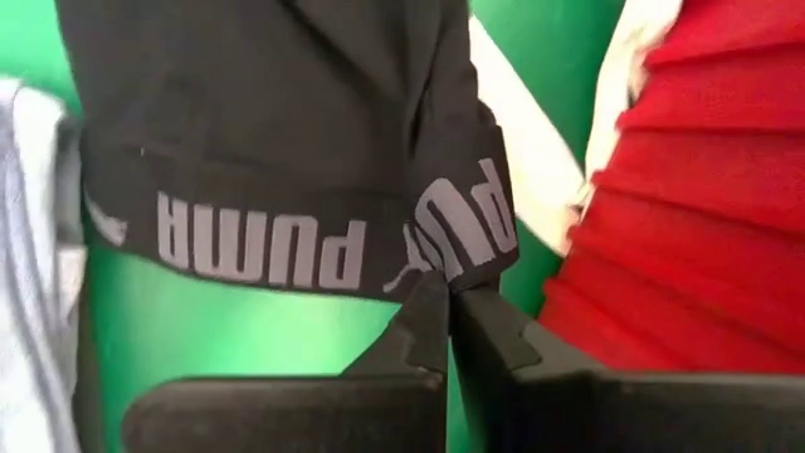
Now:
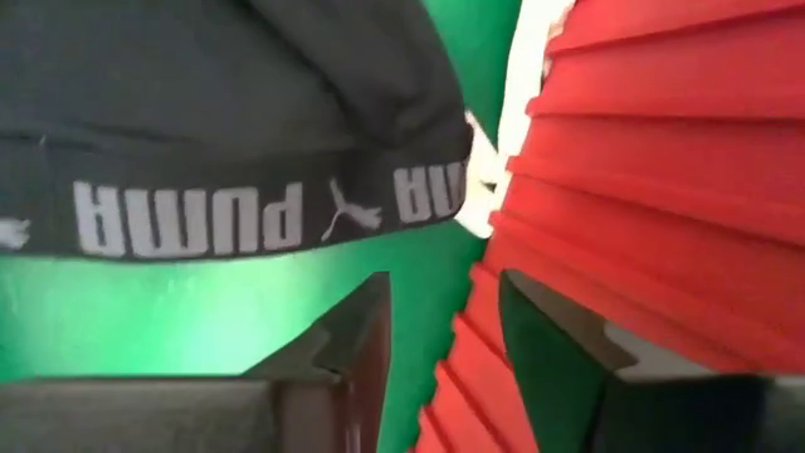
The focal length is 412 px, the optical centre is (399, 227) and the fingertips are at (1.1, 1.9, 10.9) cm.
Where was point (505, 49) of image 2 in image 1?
[595, 60]
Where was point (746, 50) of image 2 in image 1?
out of view
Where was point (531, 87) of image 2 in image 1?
[622, 100]
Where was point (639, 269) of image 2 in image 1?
[748, 290]
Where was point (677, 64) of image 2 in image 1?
[796, 79]
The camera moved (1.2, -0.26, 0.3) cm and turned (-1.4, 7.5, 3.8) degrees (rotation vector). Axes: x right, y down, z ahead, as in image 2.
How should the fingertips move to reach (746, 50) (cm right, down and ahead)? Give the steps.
Match in image 1: out of view, so can't triangulate
Depth ≈ 11.5 cm
Right of the camera = (x - centre x) * depth / focal length = (746 - 399) * 11.5 / 412 = 9.7 cm
Down from the camera = (y - centre y) * depth / focal length = (50 - 227) * 11.5 / 412 = -4.9 cm
From the fingertips = (right, down, depth) - fingertips = (9.7, -4.9, 11.5) - (1.1, 1.9, 10.9) = (8.6, -6.8, 0.6) cm
Is that point where the fingertips would close? no
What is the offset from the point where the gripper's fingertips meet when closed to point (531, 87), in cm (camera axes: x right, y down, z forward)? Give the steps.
Match in image 1: (622, 100)
Lens distortion: small, but the shift is too small to rely on once the turn is undone
Depth ≈ 21.4 cm
Right of the camera = (x - centre x) * depth / focal length = (531 - 399) * 21.4 / 412 = 6.9 cm
Down from the camera = (y - centre y) * depth / focal length = (87 - 227) * 21.4 / 412 = -7.3 cm
From the fingertips = (right, down, depth) - fingertips = (6.9, -7.3, 21.4) - (1.1, 1.9, 10.9) = (5.8, -9.2, 10.5) cm
Is that point where the fingertips would close? no
